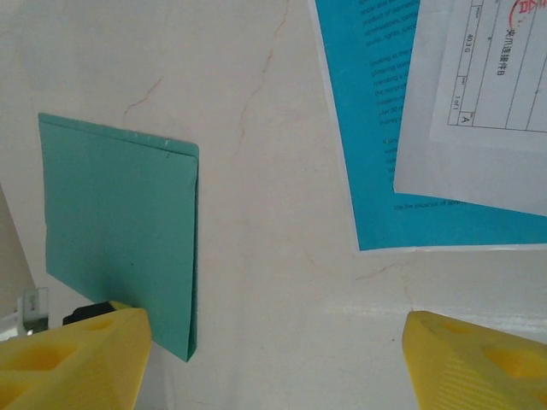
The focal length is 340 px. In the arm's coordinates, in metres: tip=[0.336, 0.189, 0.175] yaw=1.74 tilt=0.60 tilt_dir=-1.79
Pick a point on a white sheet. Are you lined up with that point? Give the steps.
White sheet: pixel (478, 111)
Where the gripper would land if lowered straight down: (402, 205)
Gap right in the picture ≈ 0.036 m
Gap up in the picture ≈ 0.061 m
Picture right, in the arm's axes = (cos(yaw), sin(yaw)) = (cos(1.74), sin(1.74)) = (-0.168, 0.986)
Picture up, in the arm's axes = (-sin(yaw), cos(yaw)) = (-0.986, -0.168)
Move = gap right × picture right + gap up × picture up = 0.036 × (-0.168, 0.986) + 0.061 × (-0.986, -0.168) = (-0.066, 0.025) m
Target = tip + move = (0.336, 0.189) + (-0.066, 0.025) = (0.270, 0.214) m
Length of the move = √((-0.066)² + 0.025²) = 0.071 m
Lined up (within 0.02 m)? 0.071 ≥ 0.02, so no
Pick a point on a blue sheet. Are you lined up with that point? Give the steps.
Blue sheet: pixel (377, 171)
Where the gripper would land if lowered straight down: (402, 205)
Gap right in the picture ≈ -0.019 m
Gap up in the picture ≈ 0.021 m
Picture right, in the arm's axes = (cos(yaw), sin(yaw)) = (cos(1.74), sin(1.74)) = (-0.168, 0.986)
Picture up, in the arm's axes = (-sin(yaw), cos(yaw)) = (-0.986, -0.168)
Move = gap right × picture right + gap up × picture up = -0.019 × (-0.168, 0.986) + 0.021 × (-0.986, -0.168) = (-0.018, -0.022) m
Target = tip + move = (0.336, 0.189) + (-0.018, -0.022) = (0.318, 0.167) m
Length of the move = √((-0.018)² + (-0.022)²) = 0.028 m
Lined up (within 0.02 m)? 0.028 ≥ 0.02, so no
